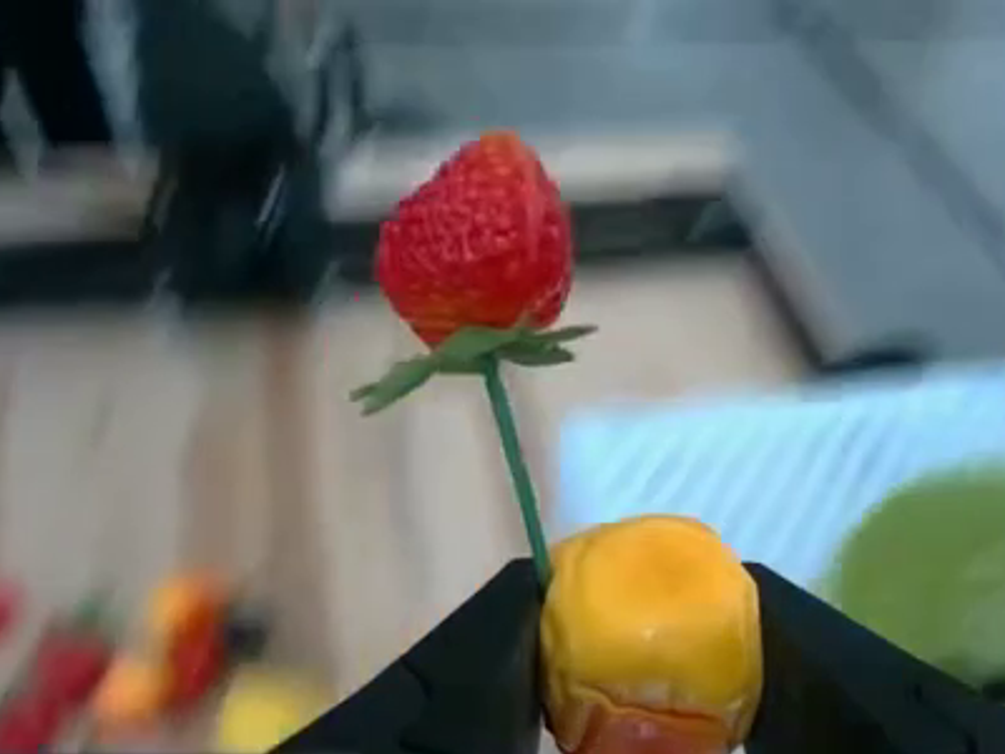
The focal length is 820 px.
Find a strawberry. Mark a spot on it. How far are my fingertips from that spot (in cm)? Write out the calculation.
Where the fingertips would meet: pixel (640, 594), depth ≈ 10.9 cm
Strawberry: pixel (473, 252), depth ≈ 10.7 cm
Forward = object depth − fingertip depth = 10.7 − 10.9 = -0.2 cm
Right of the fingertips ≈ -2.2 cm
Down from the fingertips ≈ -4.5 cm
Total distance = √(forward² + right² + down²) = √((-0.2)² + (-2.2)² + (-4.5)²) = 5.0 cm
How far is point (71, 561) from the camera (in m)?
0.424
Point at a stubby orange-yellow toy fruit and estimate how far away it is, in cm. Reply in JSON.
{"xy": [651, 614], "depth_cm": 8.8}
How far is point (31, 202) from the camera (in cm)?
58.7
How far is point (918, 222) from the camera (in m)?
2.157
